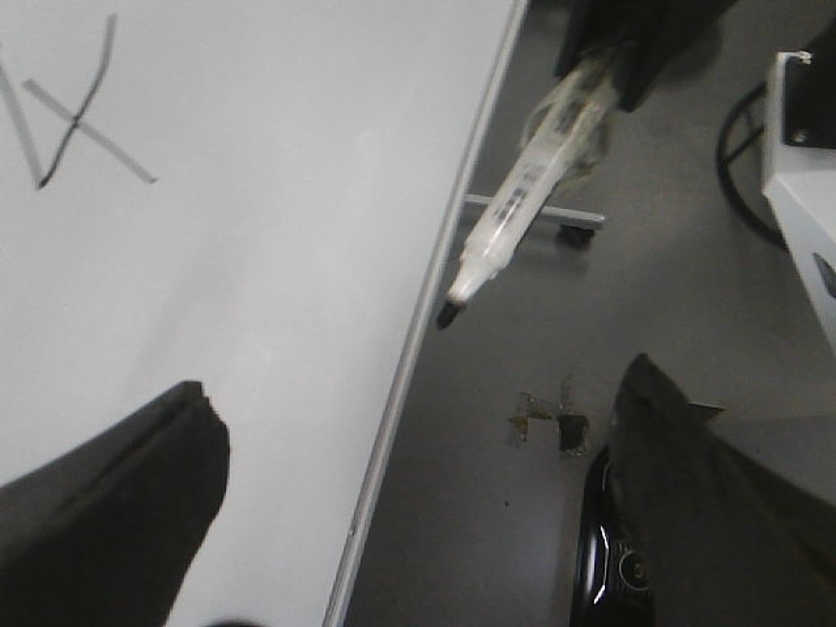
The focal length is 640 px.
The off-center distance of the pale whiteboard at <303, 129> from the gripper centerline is 7.0 centimetres left.
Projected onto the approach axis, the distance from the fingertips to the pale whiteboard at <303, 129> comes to 33.1 centimetres.
